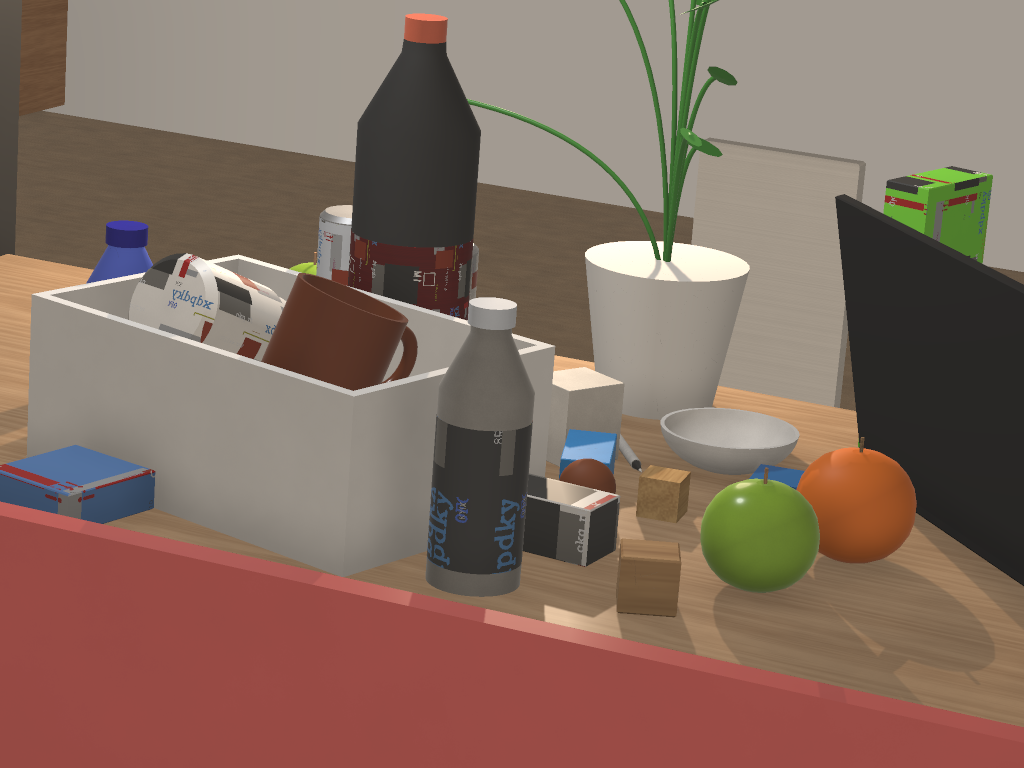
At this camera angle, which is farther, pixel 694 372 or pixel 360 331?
pixel 694 372

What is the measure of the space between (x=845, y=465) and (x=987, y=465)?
97 millimetres

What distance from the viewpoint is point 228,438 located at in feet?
6.464

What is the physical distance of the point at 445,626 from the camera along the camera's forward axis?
1.589m

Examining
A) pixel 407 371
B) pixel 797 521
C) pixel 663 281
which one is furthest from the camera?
pixel 663 281

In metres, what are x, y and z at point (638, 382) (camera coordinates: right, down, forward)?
(0.096, -0.001, 2.305)

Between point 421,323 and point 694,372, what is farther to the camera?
point 694,372

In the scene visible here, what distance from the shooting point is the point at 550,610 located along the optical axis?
189.4 cm

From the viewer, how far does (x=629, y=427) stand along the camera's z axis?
228.9 centimetres

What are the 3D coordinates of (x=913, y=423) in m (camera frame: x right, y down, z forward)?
(0.279, 0.027, 2.105)

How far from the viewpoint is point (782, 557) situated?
6.296 feet

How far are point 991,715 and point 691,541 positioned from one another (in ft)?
1.056

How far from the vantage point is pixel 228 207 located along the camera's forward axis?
6.710 metres

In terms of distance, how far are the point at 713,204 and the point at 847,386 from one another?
1.705ft

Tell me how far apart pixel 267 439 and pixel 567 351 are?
3822mm

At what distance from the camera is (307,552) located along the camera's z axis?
1.941 m

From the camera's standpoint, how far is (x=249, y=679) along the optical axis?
1.645 m
